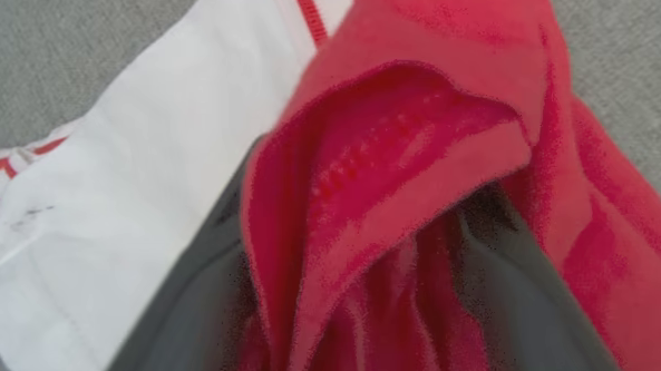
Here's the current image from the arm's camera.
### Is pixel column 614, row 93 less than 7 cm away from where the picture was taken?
no

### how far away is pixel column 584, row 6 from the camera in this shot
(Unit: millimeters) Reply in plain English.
Seen from the camera, pixel column 584, row 6 lies at a depth of 125 mm.

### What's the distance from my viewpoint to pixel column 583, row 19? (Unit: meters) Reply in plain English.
Pixel column 583, row 19 has a depth from the camera of 0.125 m.

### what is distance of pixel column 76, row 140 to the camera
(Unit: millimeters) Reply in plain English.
From the viewpoint of this photo, pixel column 76, row 140 is 148 mm away.

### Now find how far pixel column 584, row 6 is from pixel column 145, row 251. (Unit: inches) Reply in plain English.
A string stretched from pixel column 145, row 251 to pixel column 584, row 6 would measure 4.9 in.

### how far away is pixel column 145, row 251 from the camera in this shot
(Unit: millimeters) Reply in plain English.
In this image, the depth of pixel column 145, row 251 is roughly 141 mm.

